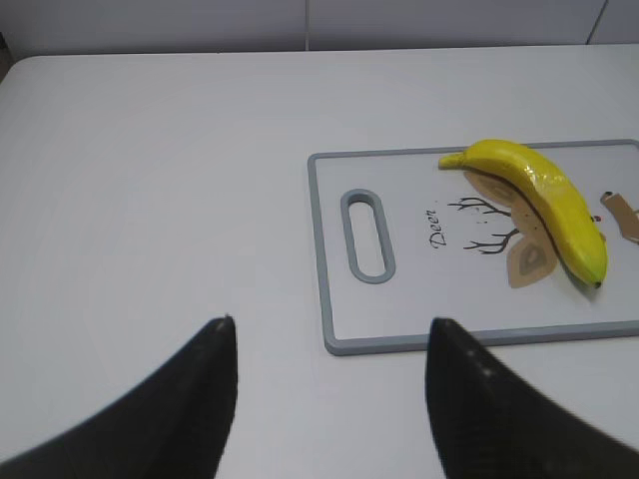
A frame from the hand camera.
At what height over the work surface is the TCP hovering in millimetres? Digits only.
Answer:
229
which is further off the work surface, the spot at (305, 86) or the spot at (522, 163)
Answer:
spot at (522, 163)
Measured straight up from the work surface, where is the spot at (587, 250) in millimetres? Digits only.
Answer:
31
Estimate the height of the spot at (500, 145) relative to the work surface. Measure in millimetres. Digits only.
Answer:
31
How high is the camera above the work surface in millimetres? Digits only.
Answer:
341
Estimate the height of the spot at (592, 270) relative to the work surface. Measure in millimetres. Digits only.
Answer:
26
